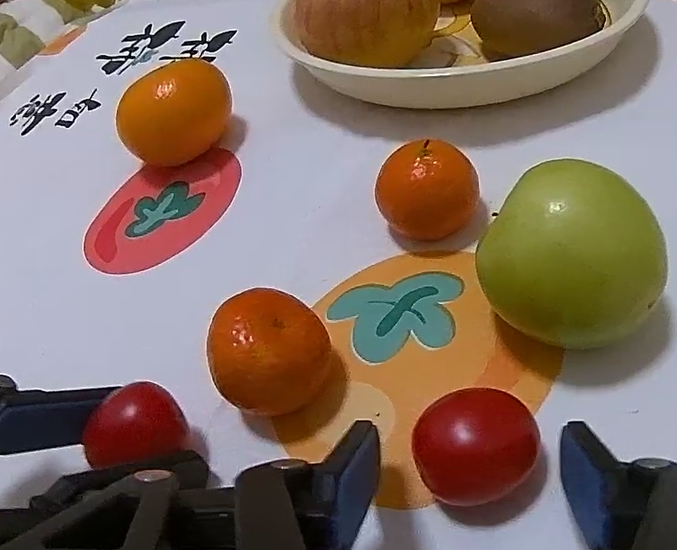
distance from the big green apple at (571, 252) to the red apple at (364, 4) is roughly 15.8 cm
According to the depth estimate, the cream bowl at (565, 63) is 24.1 cm from the camera.
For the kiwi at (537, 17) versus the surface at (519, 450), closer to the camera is the surface at (519, 450).
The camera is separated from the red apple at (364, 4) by 25.5 cm.
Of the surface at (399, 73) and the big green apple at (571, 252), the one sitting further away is the surface at (399, 73).
